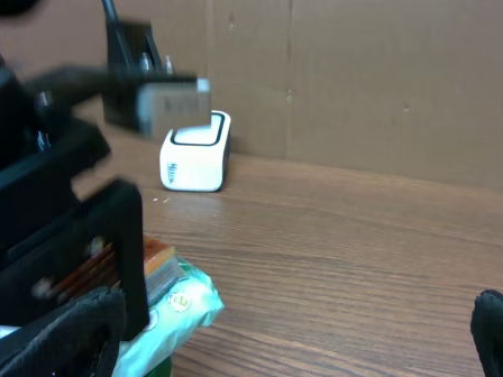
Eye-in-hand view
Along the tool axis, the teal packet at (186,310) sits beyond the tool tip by 7cm.
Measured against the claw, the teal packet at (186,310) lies left.
